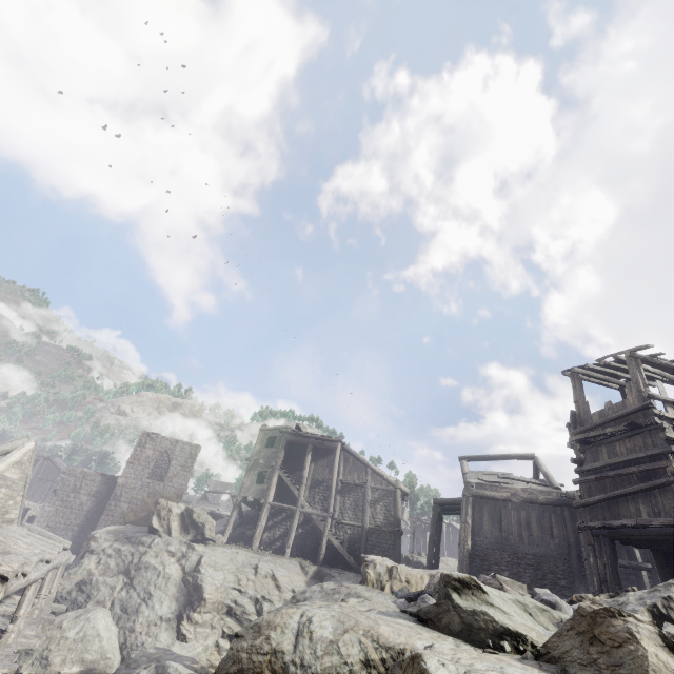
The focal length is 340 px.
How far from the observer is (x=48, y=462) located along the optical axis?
5059cm

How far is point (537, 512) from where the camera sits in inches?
715

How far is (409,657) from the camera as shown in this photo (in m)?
2.85

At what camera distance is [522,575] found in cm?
1678

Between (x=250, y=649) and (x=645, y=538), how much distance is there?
13.1 metres

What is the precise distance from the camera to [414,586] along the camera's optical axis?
341 inches

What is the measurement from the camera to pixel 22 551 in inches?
471

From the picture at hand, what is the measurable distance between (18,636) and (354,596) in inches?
547

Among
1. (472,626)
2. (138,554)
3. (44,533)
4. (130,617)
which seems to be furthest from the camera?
(138,554)

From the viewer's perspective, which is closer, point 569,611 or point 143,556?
point 569,611

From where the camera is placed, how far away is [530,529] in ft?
58.5

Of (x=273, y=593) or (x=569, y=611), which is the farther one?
(x=273, y=593)

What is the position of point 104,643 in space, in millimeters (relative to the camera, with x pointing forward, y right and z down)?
(14836, -10223, 13515)

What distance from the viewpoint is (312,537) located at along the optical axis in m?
25.4

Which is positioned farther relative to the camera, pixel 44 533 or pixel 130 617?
pixel 44 533

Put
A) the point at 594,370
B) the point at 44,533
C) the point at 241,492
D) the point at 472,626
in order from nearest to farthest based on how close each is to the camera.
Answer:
the point at 472,626 → the point at 594,370 → the point at 44,533 → the point at 241,492

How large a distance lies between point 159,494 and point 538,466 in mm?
32923

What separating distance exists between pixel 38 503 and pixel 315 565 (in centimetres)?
4104

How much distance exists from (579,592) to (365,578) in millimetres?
14138

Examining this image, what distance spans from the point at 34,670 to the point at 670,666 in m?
21.8

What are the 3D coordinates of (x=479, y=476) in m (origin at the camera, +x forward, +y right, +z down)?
(21.28, 9.01, 8.81)

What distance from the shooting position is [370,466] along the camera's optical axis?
1105 inches

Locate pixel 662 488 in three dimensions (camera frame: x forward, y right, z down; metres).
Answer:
(9.91, 9.59, 4.45)
